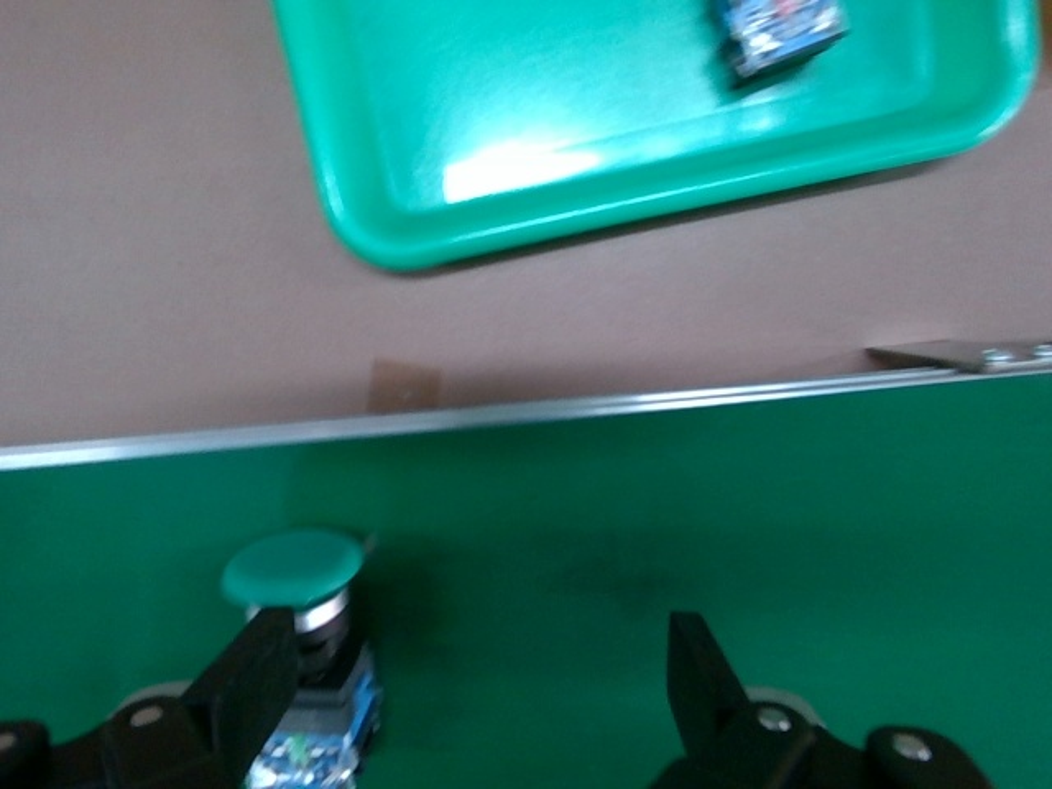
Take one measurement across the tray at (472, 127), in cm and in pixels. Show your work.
Physical span: about 24.1 cm
Edge pixels: (306, 134), (988, 134)
Span in pixels = 988 - 306 = 682 px
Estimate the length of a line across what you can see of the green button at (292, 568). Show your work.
Physical span: about 4.0 cm
Edge pixels: (226, 568), (357, 568)
Span in pixels = 357 - 226 = 131 px
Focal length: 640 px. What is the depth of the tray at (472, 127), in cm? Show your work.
Distance = focal length * physical span / span in pixels = 640 * 24.1 / 682 = 22.6 cm
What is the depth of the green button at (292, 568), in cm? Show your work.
Distance = focal length * physical span / span in pixels = 640 * 4.0 / 131 = 19.5 cm
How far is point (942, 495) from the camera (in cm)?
19.5
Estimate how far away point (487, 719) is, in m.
0.211
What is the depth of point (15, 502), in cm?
20.2
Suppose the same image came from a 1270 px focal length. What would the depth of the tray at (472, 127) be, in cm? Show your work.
Distance = focal length * physical span / span in pixels = 1270 * 24.1 / 682 = 44.9 cm
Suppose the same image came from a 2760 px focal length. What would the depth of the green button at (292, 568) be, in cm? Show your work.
Distance = focal length * physical span / span in pixels = 2760 * 4.0 / 131 = 84.3 cm
